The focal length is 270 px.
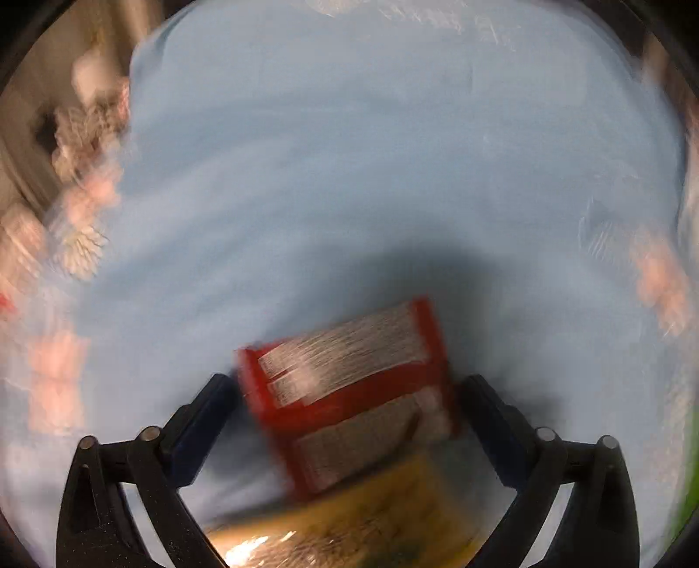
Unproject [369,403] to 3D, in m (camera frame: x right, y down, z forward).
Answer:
(0.008, 0.038, 0.092)

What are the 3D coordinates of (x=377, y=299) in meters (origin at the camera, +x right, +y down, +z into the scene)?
(0.014, 0.001, 0.124)

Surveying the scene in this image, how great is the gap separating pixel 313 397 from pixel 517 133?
295mm

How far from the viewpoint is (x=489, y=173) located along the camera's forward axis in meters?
0.166

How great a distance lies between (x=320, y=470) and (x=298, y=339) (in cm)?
5.3

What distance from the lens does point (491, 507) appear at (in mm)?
78

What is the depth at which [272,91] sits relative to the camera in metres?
0.227

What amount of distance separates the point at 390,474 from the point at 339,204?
0.453 feet

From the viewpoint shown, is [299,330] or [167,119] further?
[167,119]

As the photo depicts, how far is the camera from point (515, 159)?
0.177m

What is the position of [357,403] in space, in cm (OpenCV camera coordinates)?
(0.4, 3.8, 9.2)

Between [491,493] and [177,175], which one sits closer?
[491,493]

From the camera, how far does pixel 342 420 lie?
0.295 ft

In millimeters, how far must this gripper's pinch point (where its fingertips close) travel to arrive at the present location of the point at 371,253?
61

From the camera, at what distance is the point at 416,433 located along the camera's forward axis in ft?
0.289

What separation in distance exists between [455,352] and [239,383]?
0.316ft

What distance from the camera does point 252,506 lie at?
0.082 metres

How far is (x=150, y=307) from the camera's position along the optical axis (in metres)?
0.124

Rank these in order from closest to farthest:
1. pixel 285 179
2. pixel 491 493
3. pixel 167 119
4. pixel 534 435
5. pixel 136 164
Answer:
1. pixel 534 435
2. pixel 491 493
3. pixel 285 179
4. pixel 136 164
5. pixel 167 119

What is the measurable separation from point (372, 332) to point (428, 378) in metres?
0.030

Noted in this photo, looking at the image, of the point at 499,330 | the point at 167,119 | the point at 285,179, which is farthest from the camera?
the point at 167,119

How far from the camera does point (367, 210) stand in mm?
148

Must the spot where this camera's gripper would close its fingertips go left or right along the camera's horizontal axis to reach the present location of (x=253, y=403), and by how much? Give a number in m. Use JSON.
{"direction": "left", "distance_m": 0.038}

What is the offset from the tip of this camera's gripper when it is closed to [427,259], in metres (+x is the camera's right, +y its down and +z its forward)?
(0.040, -0.056, 0.004)

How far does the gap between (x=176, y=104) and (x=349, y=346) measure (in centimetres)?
38.3

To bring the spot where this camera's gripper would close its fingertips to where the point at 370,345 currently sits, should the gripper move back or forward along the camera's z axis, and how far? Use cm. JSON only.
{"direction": "back", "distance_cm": 2.5}

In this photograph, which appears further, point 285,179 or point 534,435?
point 285,179
